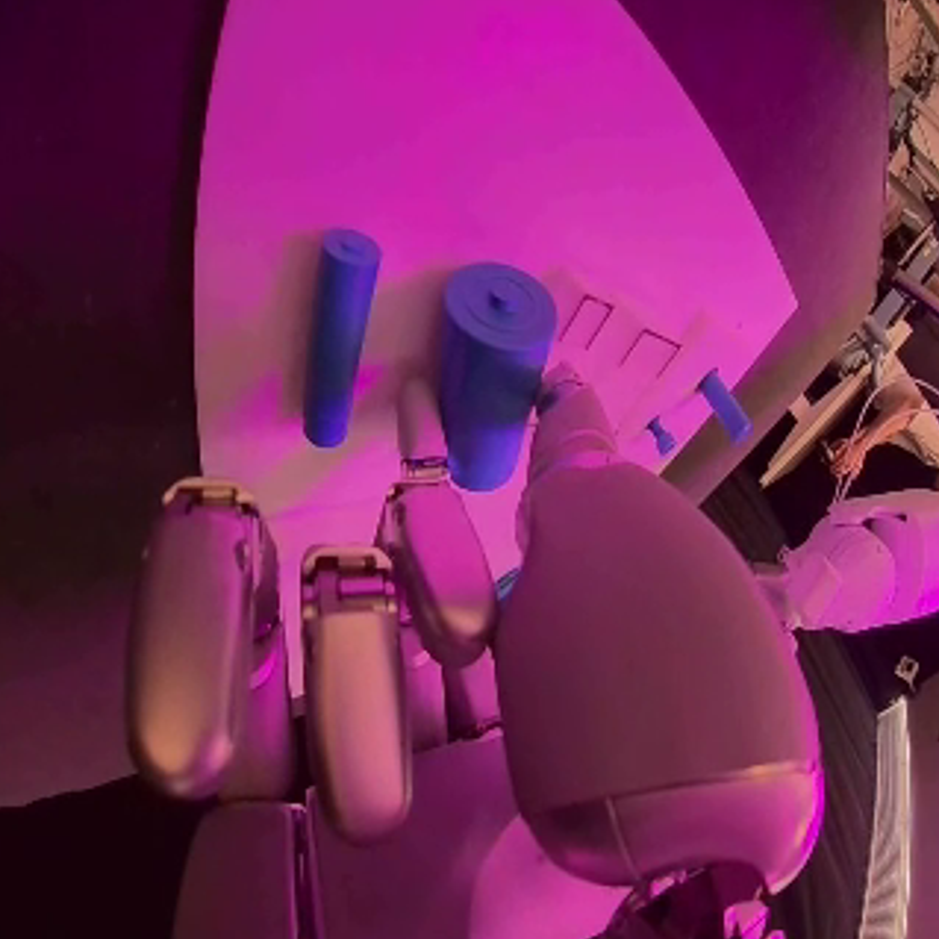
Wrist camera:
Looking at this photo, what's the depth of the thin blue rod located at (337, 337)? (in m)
0.086 m

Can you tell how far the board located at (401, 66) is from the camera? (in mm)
63 mm

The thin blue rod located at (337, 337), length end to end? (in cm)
5.0 cm

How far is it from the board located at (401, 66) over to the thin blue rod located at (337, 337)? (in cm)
5.1 cm

